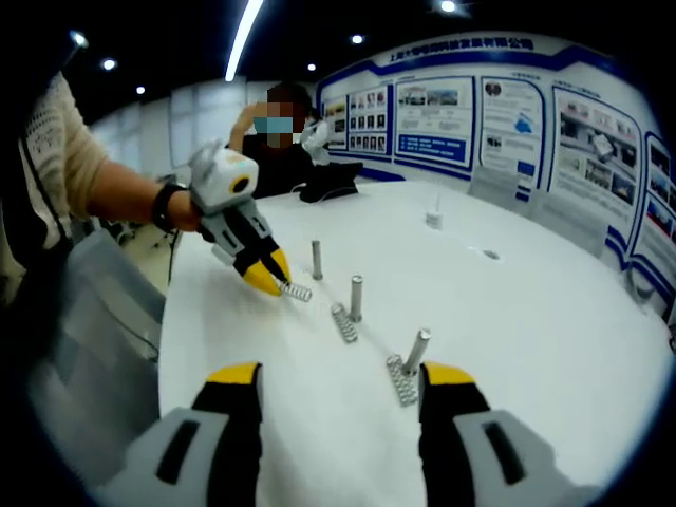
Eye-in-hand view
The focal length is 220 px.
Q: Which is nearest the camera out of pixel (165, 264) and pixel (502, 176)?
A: pixel (502, 176)
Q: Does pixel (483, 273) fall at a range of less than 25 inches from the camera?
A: Yes
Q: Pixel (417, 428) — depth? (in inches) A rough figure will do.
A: 5
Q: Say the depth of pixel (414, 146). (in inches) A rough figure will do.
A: 92
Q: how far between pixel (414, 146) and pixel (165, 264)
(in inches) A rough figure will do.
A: 122
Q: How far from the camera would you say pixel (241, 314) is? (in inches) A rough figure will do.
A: 10
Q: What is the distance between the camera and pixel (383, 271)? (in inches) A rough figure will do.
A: 14
